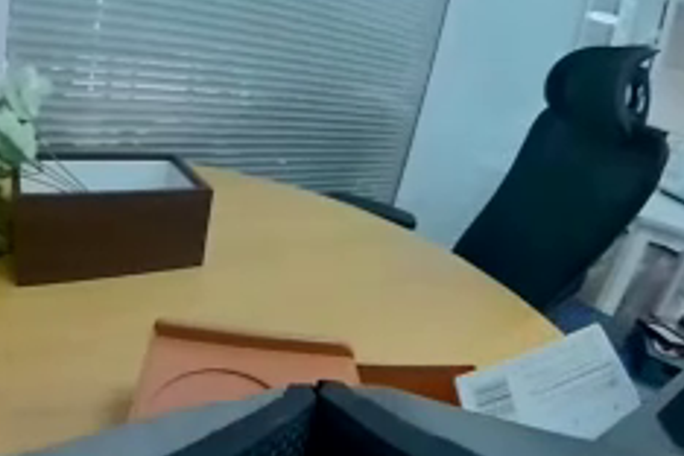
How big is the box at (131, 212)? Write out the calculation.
Real size ≈ 19.7 cm
Edge pixels: (15, 225), (213, 203)
Apparent size = √((213 - 15)² + (225 - 203)²) = 199 px
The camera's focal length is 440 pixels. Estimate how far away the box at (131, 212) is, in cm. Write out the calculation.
Depth = focal length · real size / apparent size = 440 · 19.7 / 199 = 43.6 cm
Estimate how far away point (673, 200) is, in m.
1.52
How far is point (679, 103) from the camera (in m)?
3.21
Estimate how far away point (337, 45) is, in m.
1.03
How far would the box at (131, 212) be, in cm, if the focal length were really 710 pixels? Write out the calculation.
Depth = focal length · real size / apparent size = 710 · 19.7 / 199 = 70.3 cm
